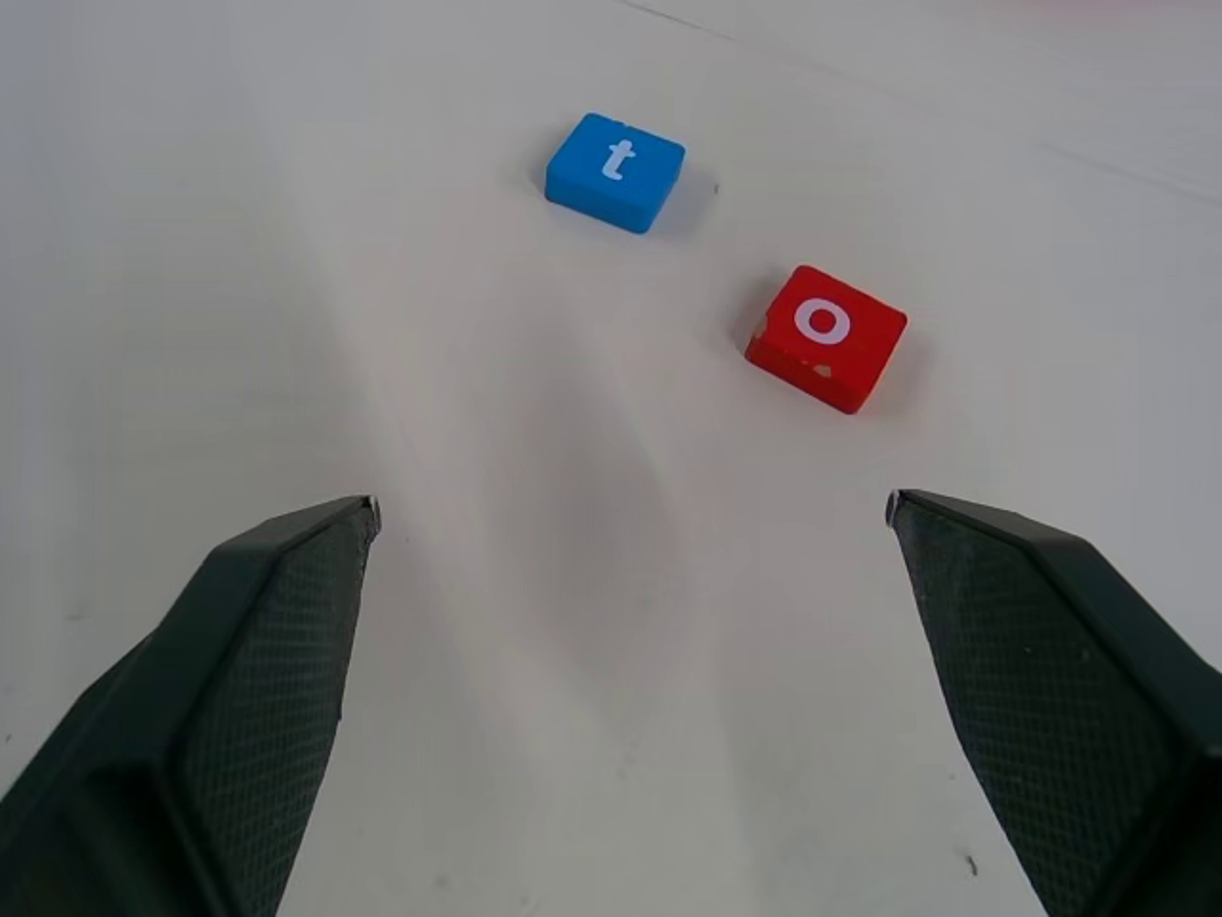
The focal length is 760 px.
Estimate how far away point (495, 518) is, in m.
0.157
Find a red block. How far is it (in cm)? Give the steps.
Pixel: (825, 339)
Endpoints: (769, 308), (882, 367)
Apparent span = sqrt((882 - 769)^2 + (367 - 308)^2) = 127 px
Real span: about 3.1 cm
Depth = focal length * real span / apparent span = 760 * 3.1 / 127 = 18.6 cm
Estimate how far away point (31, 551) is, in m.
0.143
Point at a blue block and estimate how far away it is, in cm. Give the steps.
Pixel: (613, 170)
Endpoints: (558, 151), (669, 193)
Apparent span = sqrt((669 - 558)^2 + (193 - 151)^2) = 119 px
Real span: about 3.2 cm
Depth = focal length * real span / apparent span = 760 * 3.2 / 119 = 20.4 cm
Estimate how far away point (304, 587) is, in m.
0.078
